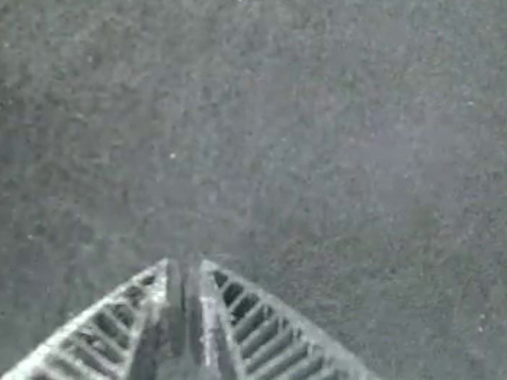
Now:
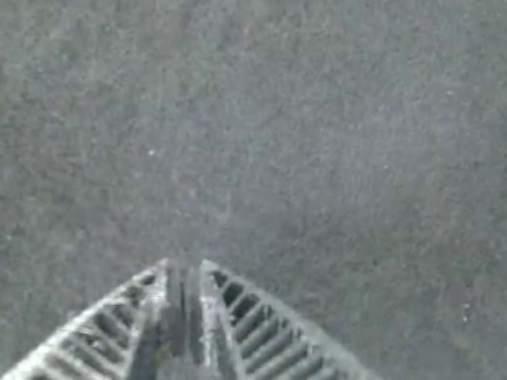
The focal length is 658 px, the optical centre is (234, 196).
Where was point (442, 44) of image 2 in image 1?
[464, 54]
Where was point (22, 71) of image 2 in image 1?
[47, 72]
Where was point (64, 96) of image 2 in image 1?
[88, 97]
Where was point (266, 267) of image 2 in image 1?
[284, 273]
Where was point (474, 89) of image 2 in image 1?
[495, 100]
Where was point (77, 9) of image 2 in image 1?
[103, 11]
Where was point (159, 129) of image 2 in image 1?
[181, 133]
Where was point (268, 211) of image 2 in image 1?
[287, 216]
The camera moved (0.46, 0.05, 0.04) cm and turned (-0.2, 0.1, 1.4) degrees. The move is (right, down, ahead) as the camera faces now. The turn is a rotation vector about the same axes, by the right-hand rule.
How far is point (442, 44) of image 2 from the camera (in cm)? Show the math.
Match in image 1: (464, 54)
Lens distortion: small
Without the rotation = (464, 54) rotated by (0.2, -0.1, -1.4) degrees = (459, 46)
Disparity in x = 459 − 442 = 17 px
Pixels from centre = 459 − 234 = 225 px
Depth = (focal length × move right − pixels from centre × move ahead) / disparity = (658 × 0.46 − 225 × 0.04) / 17 = (302.68 − 9) / 17 = 293.68 / 17 = 17.3 cm
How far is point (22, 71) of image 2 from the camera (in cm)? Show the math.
Match in image 1: (47, 72)
Lens distortion: small
Without the rotation = (47, 72) rotated by (0.2, -0.1, -1.4) degrees = (43, 74)
Disparity in x = 43 − 22 = 21 px
Pixels from centre = 43 − 234 = -191 px
Depth = (focal length × move right − pixels from centre × move ahead) / disparity = (658 × 0.46 − (-191) × 0.04) / 21 = (302.68 − (-7.64)) / 21 = 310.32 / 21 = 14.8 cm
